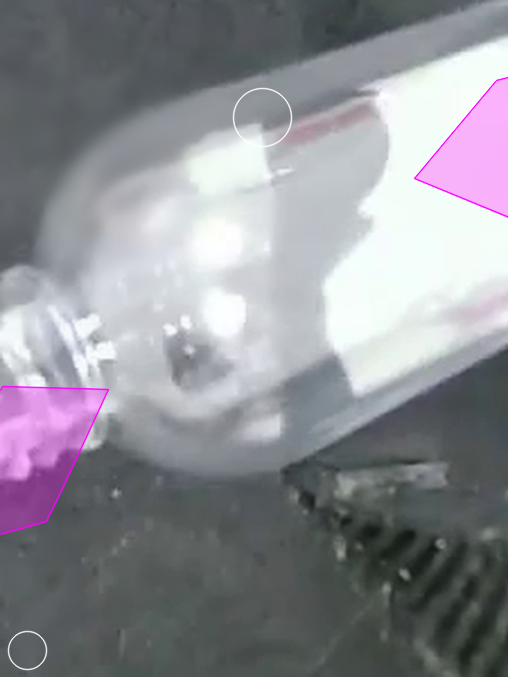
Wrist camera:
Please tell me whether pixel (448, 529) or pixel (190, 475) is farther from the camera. Pixel (190, 475)
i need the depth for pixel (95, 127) 5.2 inches
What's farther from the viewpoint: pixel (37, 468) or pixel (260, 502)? Pixel (260, 502)
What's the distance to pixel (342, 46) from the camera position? 6.2 inches
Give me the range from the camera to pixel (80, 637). 5.0 inches
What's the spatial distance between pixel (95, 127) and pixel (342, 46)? 1.7 inches
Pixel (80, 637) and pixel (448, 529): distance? 2.0 inches
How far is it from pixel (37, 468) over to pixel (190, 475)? 0.9 inches
